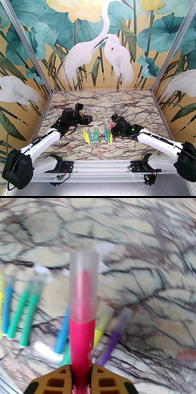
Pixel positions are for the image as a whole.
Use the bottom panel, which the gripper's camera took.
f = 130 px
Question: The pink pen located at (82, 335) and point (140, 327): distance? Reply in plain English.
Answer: The distance separating the pink pen located at (82, 335) and point (140, 327) is roughly 0.133 m.

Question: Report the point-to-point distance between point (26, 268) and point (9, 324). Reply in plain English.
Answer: Point (26, 268) and point (9, 324) are 0.115 m apart.

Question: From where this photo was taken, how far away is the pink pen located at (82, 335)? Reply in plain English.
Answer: The distance between the camera and the pink pen located at (82, 335) comes out to 0.068 m.

